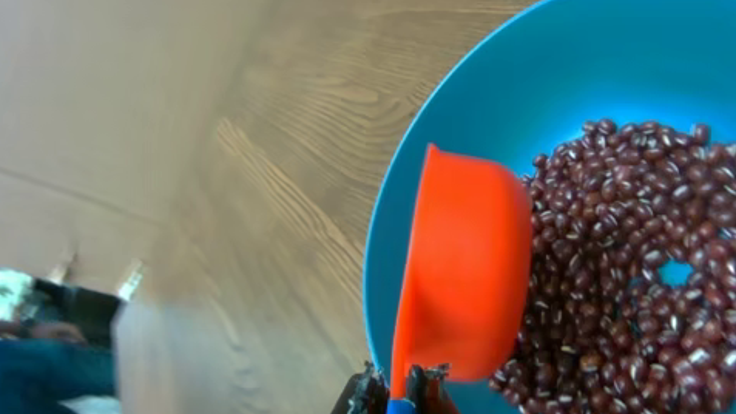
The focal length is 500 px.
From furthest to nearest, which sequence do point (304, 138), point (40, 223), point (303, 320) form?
point (40, 223) → point (304, 138) → point (303, 320)

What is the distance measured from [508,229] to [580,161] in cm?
11.6

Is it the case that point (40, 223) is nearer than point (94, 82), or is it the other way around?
point (94, 82)

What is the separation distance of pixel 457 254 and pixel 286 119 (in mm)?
550

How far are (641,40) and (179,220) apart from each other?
78.9 centimetres

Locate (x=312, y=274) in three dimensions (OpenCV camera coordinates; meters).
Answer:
(-0.048, 0.060, 0.454)

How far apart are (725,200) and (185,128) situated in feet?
2.772

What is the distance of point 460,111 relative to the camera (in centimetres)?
22.4

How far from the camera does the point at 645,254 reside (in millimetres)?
177

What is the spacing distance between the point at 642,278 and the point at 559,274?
31 mm

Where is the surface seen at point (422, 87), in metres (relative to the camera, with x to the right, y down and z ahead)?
(0.047, -0.101, 0.426)

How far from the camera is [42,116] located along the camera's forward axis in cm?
79.1

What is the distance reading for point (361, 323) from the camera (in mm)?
373

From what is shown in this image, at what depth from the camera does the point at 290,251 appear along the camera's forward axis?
0.502 meters

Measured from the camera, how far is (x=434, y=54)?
1.408 feet

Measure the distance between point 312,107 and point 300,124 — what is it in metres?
0.026

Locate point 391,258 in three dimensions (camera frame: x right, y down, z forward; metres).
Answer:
(0.011, 0.023, 0.222)

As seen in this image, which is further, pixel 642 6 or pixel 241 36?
pixel 241 36

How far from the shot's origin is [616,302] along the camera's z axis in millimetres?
181

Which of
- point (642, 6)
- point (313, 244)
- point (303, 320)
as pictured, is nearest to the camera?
point (642, 6)

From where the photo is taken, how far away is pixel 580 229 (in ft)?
0.644

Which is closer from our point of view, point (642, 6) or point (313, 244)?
point (642, 6)

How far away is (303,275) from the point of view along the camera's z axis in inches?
18.36
